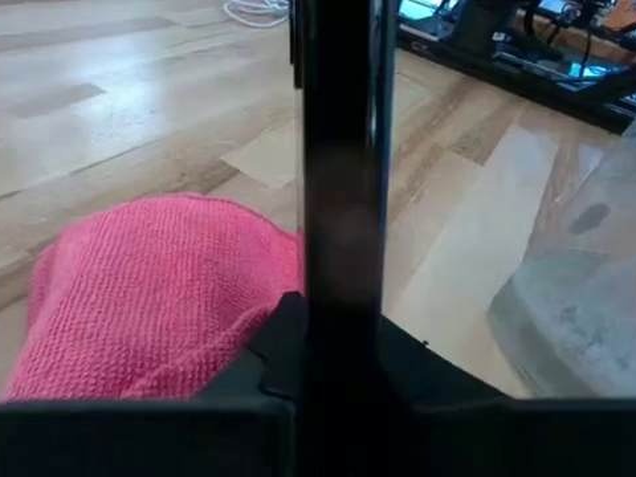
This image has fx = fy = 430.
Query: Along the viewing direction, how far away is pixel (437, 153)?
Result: Its depth is about 34 centimetres.
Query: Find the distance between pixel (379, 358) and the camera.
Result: The camera is 7 centimetres from pixel (379, 358).
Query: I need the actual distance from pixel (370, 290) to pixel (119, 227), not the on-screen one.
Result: Somewhere around 10 centimetres.
